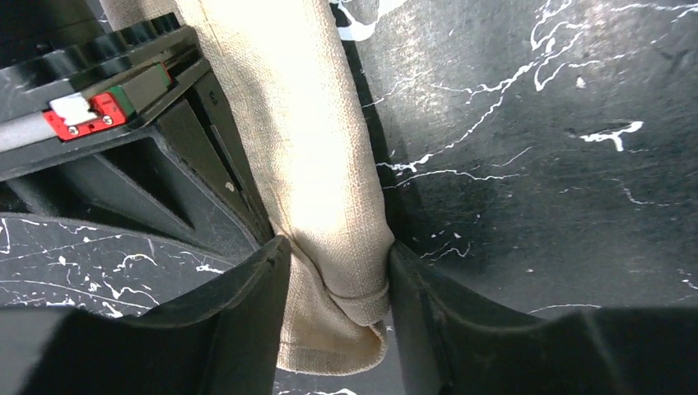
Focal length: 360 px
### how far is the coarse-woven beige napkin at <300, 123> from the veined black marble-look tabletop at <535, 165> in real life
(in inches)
Around 3.4 inches.

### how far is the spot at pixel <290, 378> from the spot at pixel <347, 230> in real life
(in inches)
Around 4.5 inches.

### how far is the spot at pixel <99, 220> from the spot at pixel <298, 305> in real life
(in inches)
Around 3.2 inches.

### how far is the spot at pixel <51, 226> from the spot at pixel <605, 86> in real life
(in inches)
Around 12.1 inches.

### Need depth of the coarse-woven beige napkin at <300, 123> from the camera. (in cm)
Depth: 13.5 centimetres.

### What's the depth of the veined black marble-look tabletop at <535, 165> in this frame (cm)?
12.4 centimetres or so.

